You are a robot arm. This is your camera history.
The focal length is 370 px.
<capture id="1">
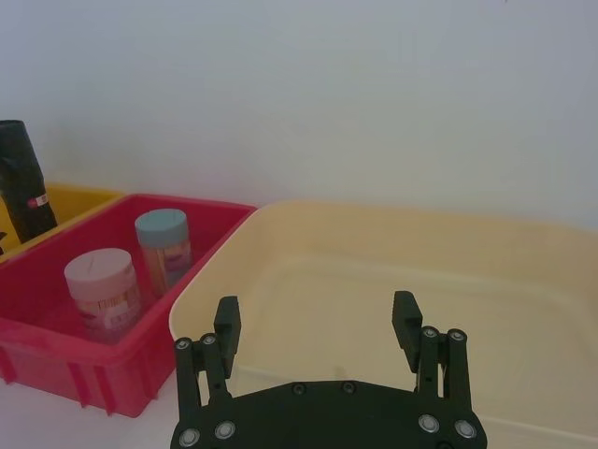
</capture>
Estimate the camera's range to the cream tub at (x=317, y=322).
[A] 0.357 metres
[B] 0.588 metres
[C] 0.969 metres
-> [A] 0.357 metres
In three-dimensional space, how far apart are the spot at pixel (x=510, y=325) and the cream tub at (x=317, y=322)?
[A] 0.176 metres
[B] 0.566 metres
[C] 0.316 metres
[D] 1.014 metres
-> [A] 0.176 metres
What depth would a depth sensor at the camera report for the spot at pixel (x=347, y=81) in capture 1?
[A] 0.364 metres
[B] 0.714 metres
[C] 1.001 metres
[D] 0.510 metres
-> [A] 0.364 metres
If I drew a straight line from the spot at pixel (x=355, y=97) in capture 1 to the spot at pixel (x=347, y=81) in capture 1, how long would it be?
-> 0.017 metres
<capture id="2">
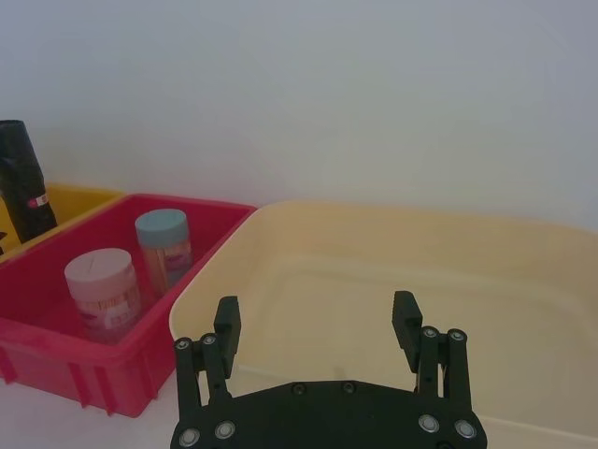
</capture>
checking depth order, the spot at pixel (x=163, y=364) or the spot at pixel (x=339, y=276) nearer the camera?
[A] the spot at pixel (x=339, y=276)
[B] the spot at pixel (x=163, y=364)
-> [B] the spot at pixel (x=163, y=364)
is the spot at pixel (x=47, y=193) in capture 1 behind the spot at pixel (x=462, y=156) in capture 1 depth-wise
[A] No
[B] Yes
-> [B] Yes
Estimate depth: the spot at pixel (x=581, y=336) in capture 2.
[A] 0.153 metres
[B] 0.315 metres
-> [B] 0.315 metres
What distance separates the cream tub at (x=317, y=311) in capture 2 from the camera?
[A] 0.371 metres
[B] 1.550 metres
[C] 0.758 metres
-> [A] 0.371 metres
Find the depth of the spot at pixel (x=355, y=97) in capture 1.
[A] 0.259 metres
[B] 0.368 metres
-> [B] 0.368 metres
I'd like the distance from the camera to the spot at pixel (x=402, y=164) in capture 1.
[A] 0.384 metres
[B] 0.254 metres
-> [A] 0.384 metres
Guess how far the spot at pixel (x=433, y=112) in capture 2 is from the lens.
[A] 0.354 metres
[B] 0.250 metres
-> [A] 0.354 metres
